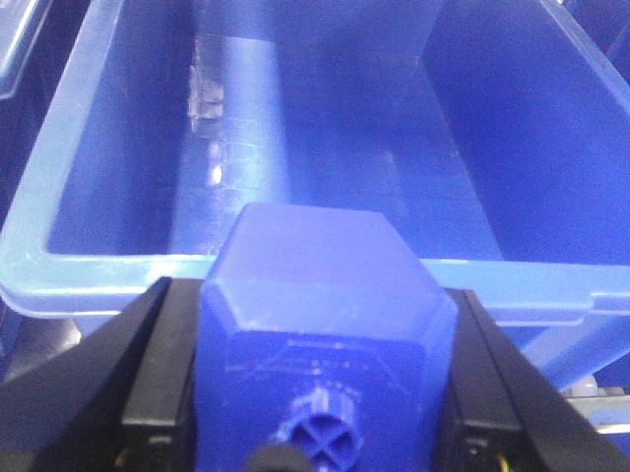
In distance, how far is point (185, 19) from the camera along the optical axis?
0.55 meters

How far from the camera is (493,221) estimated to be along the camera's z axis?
1.447ft

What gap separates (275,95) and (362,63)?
13.7 centimetres

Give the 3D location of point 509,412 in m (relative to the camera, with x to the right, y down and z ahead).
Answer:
(0.031, 0.029, 0.073)

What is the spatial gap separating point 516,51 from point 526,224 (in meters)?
0.15

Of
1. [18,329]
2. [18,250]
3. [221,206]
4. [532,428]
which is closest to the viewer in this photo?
[532,428]

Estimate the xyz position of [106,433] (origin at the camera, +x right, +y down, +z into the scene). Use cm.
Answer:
(-2.7, 3.1, 6.9)

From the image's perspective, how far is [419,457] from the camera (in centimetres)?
7.9

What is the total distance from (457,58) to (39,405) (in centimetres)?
54.2

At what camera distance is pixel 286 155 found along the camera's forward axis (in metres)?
0.47

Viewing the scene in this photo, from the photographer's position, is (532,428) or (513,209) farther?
(513,209)

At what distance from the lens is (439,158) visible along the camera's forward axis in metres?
0.50

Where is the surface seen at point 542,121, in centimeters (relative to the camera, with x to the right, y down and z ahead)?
(18.8, -7.4, 38.4)

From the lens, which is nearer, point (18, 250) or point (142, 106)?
point (18, 250)

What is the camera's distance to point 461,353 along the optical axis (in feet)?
0.28

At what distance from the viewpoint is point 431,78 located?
587 millimetres

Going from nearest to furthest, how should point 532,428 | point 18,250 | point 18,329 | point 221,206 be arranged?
point 532,428 → point 18,250 → point 18,329 → point 221,206

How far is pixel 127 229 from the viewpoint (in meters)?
0.31

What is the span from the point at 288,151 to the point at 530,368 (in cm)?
40.0

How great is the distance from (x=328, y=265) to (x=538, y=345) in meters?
0.22

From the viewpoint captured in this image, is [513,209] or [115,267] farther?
[513,209]

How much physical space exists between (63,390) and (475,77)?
49.6cm

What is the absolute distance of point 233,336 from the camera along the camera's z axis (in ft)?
0.23
